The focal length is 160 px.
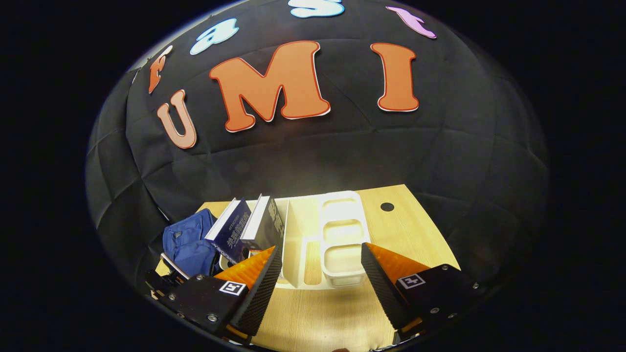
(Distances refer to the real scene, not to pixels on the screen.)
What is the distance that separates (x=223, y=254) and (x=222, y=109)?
49.1 centimetres

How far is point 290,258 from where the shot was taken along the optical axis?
0.34 meters

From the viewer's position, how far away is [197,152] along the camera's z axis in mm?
541

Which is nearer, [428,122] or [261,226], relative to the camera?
[261,226]

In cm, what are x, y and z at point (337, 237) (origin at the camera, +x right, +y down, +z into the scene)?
(5.3, 13.9, 31.2)

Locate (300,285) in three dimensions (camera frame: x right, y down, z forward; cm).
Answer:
(-3.4, 32.4, 33.5)

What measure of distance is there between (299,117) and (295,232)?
39.3 cm

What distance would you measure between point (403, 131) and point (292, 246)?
21.71 inches

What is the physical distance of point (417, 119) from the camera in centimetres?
43.2

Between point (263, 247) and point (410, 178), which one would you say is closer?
point (263, 247)

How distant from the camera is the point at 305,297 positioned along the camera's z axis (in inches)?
11.82

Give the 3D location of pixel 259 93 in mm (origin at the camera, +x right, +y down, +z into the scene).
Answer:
(-159, -294, 387)

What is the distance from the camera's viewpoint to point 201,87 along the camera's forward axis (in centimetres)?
34.2

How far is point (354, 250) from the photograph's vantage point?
282 millimetres

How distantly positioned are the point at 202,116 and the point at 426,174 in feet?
3.22

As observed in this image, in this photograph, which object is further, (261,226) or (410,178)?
(410,178)

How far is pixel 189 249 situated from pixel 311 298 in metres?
0.46

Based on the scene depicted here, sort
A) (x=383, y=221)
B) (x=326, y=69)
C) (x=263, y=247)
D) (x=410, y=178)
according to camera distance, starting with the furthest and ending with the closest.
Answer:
(x=410, y=178) > (x=383, y=221) > (x=326, y=69) > (x=263, y=247)

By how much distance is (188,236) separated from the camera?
42.4cm

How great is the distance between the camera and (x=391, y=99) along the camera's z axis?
39.3 cm

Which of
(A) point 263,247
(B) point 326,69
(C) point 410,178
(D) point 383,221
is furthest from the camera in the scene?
(C) point 410,178

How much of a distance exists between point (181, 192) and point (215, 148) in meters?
0.45

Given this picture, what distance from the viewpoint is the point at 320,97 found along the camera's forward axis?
402 millimetres
